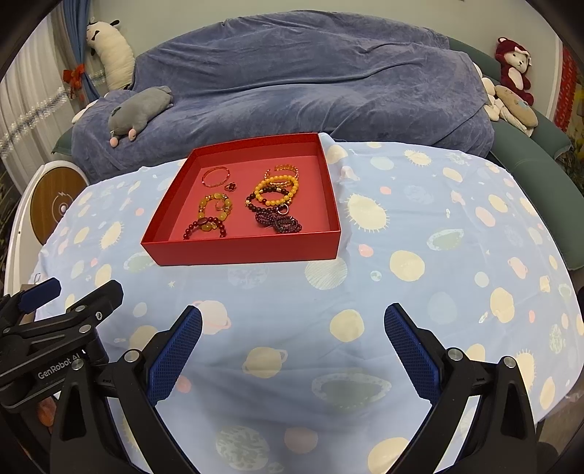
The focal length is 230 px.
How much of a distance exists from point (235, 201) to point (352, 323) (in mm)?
247

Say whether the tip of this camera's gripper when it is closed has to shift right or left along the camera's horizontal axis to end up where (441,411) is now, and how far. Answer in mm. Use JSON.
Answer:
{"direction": "right", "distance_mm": 38}

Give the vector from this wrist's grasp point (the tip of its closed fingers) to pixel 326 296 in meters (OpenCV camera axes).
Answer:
(0.034, 0.019, 0.107)

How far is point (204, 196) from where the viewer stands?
0.359 metres

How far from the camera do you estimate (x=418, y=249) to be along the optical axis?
0.864 ft

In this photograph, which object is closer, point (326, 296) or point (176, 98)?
point (326, 296)

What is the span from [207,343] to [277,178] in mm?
258

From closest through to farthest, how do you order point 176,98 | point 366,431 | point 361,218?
point 366,431 → point 361,218 → point 176,98

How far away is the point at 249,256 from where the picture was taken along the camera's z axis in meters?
0.256

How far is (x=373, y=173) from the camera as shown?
369mm

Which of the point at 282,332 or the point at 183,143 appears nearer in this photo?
the point at 282,332

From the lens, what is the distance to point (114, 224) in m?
0.344

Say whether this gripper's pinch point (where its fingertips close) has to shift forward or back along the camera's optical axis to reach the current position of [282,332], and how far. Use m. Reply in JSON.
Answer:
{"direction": "forward", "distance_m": 0.086}

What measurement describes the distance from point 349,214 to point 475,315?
0.699ft

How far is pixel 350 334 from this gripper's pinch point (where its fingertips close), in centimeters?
11.0

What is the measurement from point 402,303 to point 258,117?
831mm

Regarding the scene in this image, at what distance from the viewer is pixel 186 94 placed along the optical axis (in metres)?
1.035

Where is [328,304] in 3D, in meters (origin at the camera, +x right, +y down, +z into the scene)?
(0.037, 0.062, 0.230)

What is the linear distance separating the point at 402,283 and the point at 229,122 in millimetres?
854

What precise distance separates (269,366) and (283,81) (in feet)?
4.057

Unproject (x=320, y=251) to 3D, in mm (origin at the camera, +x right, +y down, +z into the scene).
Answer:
(30, 7, 250)

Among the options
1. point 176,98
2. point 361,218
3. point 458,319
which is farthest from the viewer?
point 176,98

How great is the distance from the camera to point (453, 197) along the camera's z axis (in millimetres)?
321

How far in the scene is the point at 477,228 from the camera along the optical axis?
27.5 cm

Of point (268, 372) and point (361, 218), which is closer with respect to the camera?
point (268, 372)

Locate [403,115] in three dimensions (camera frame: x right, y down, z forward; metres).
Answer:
(0.451, -0.534, 0.737)

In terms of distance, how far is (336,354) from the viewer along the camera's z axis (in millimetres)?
197
